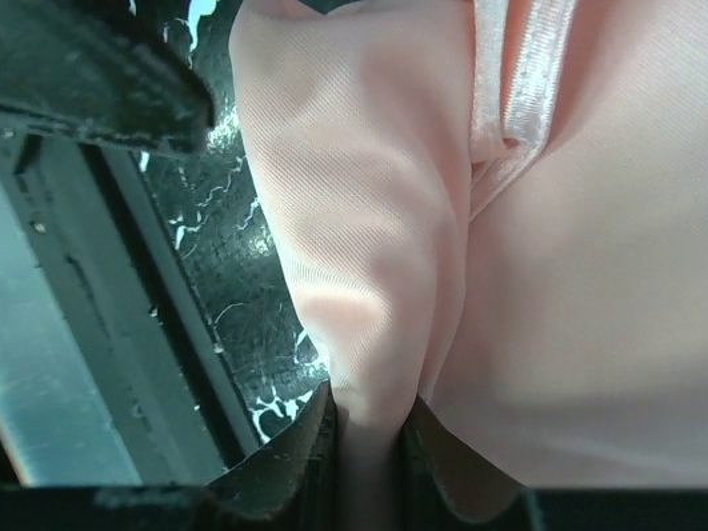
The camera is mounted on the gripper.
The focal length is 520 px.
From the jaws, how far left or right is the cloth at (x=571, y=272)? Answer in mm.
right: 43
